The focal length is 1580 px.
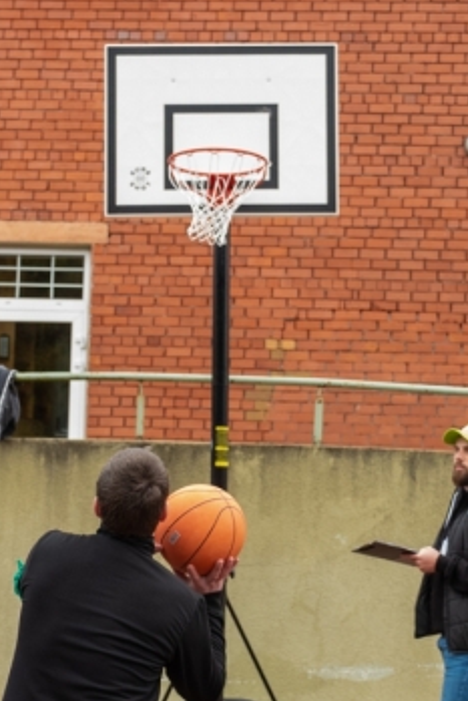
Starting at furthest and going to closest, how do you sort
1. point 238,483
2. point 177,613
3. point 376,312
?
point 376,312 → point 238,483 → point 177,613

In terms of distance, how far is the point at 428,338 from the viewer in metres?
14.4

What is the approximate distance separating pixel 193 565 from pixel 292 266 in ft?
33.7

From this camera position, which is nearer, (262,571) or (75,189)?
(262,571)

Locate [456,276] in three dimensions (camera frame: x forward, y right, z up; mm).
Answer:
(14432, 2031, 677)

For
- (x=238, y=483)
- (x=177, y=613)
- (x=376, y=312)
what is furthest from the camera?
(x=376, y=312)

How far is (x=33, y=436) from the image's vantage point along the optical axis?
38.5 feet

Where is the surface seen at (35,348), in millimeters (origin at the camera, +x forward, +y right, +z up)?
(14999, -1885, 19)

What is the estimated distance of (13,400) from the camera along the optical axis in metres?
11.0

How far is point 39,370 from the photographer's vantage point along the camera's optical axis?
14980 mm

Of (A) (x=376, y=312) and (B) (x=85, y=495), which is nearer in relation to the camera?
(B) (x=85, y=495)

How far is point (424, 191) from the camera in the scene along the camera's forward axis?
14538 mm

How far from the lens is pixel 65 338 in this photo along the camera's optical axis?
14962mm

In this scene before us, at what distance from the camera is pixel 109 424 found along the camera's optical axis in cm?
1404

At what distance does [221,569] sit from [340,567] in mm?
6477

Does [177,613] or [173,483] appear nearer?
[177,613]

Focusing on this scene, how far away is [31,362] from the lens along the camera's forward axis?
15.0 metres

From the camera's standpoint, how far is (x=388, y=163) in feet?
47.8

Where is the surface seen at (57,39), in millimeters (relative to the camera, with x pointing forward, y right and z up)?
(14932, -1663, 2928)

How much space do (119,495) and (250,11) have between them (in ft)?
36.9

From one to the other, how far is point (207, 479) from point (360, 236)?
454 centimetres

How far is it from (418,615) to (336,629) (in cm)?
357

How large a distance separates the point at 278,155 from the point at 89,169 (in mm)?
1775
